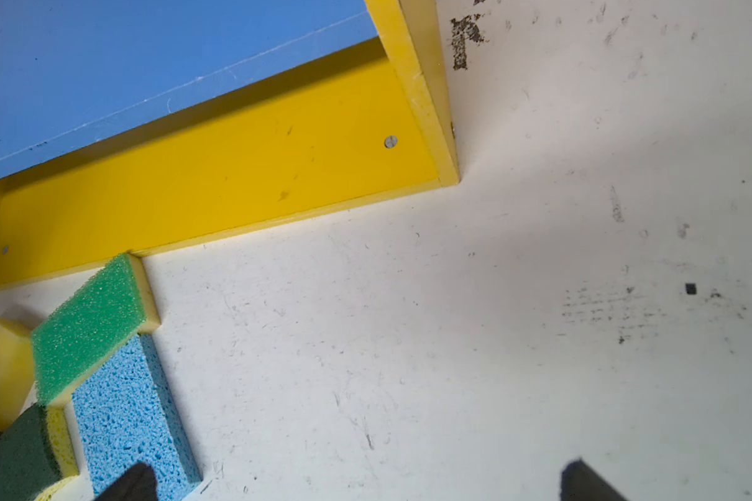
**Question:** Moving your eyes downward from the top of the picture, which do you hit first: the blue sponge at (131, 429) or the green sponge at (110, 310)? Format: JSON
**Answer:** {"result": "the green sponge"}

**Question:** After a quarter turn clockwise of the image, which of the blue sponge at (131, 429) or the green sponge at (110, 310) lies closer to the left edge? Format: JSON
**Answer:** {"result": "the blue sponge"}

